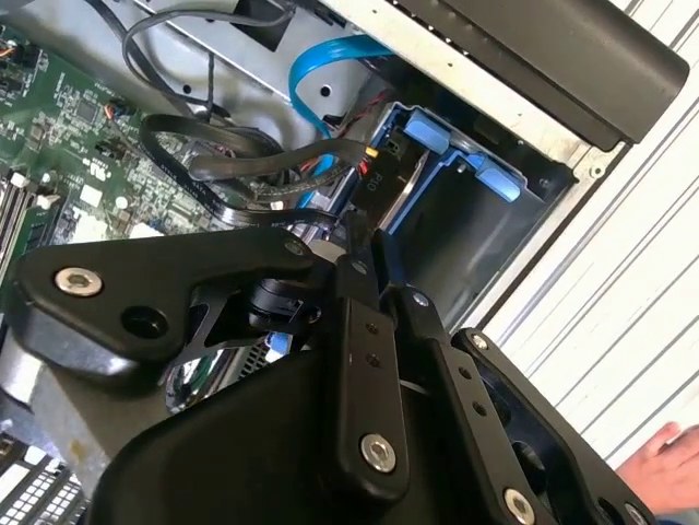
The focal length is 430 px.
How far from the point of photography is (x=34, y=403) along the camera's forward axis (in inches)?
2.72

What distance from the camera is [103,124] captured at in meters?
0.291

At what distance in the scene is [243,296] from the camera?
107mm

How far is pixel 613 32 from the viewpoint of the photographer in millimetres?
134

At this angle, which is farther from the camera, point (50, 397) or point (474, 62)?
point (474, 62)

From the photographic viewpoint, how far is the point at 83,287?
0.070m

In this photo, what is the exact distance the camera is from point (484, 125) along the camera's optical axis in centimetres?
14.9

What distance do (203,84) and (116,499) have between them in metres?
0.289

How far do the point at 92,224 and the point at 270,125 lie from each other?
0.152 meters

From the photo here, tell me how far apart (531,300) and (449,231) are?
140 millimetres

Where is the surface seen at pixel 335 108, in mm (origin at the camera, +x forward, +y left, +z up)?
(206, 6, 72)

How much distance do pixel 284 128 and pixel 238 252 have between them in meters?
0.212

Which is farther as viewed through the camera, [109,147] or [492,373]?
[109,147]

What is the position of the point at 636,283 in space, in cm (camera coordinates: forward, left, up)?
(33.5, -22.5, -1.8)

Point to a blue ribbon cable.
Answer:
[329, 60]

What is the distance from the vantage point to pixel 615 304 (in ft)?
1.122

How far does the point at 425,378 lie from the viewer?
0.096 meters

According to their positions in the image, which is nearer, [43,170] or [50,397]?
[50,397]
